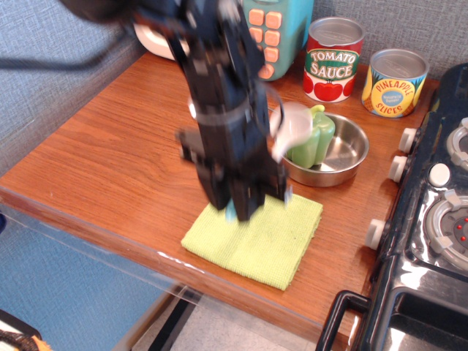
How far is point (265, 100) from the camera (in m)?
0.31
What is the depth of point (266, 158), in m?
0.31
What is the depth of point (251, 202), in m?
0.32
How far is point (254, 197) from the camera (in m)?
0.32
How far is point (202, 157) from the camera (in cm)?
34.3
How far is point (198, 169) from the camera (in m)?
0.34
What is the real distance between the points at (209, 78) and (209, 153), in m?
0.07
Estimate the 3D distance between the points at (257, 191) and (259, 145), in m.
0.03
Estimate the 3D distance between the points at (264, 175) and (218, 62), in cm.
8.4
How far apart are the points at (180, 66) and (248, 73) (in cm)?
4.3
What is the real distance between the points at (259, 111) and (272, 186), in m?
0.05
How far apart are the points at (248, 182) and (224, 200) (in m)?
0.06
